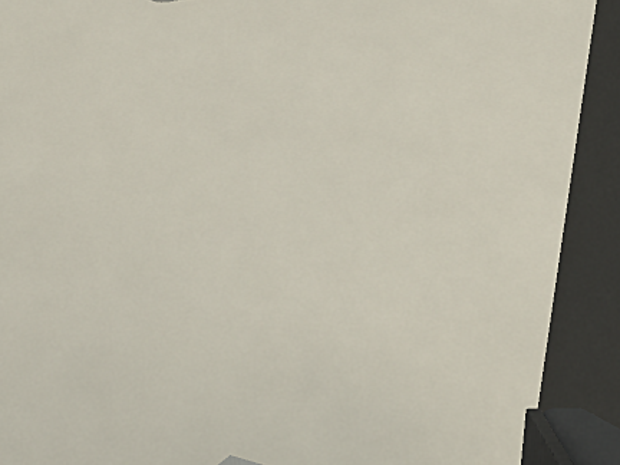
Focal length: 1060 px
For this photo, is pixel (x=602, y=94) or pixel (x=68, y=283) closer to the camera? pixel (x=68, y=283)
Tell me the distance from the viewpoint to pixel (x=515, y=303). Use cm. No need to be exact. 21 centimeters
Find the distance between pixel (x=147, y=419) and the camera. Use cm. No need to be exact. 20 centimeters
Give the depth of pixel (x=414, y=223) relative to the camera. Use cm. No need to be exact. 23 centimeters
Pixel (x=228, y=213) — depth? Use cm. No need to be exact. 23 centimeters
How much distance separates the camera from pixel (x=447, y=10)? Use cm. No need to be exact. 27 centimeters
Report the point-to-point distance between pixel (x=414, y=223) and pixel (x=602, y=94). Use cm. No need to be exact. 6 centimeters
